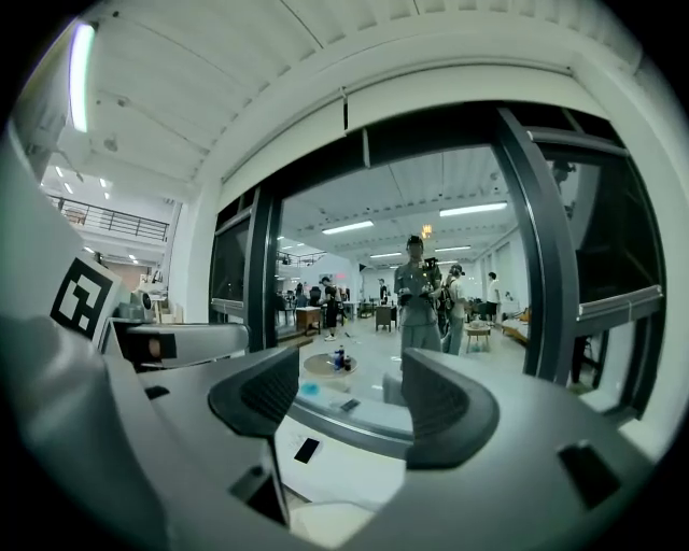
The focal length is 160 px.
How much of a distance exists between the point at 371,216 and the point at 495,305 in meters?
4.395

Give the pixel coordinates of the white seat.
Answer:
(322, 524)

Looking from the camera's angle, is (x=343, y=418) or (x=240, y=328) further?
(x=343, y=418)

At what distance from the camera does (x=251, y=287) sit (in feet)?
3.362

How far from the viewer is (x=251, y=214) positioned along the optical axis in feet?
3.604

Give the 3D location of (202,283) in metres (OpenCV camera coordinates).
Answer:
(-1.558, 0.123, 1.360)

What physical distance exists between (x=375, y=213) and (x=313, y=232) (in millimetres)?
1635

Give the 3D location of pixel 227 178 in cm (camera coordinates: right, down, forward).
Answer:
(-142.4, -109.3, 145.6)

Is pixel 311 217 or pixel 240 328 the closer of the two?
pixel 240 328

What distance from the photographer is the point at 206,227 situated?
4.582 feet

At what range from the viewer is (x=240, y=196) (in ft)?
4.206

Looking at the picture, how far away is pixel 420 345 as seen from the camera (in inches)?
55.99

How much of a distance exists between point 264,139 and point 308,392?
218.6 centimetres

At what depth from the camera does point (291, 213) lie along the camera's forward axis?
3.210 metres

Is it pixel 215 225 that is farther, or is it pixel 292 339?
pixel 292 339

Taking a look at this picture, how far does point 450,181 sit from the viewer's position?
6.842 ft

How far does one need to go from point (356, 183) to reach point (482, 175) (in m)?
1.960

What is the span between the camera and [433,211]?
9.114 feet
